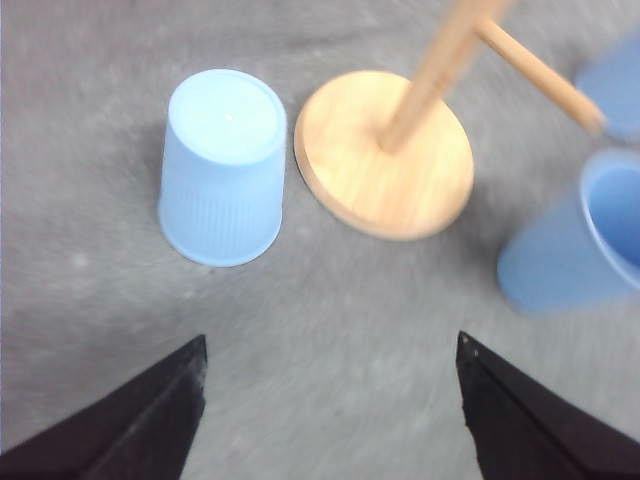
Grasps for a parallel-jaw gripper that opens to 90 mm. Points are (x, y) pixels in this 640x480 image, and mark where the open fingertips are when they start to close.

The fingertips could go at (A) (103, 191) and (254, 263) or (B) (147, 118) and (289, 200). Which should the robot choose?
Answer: B

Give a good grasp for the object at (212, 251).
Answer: [[147, 152], [300, 170]]

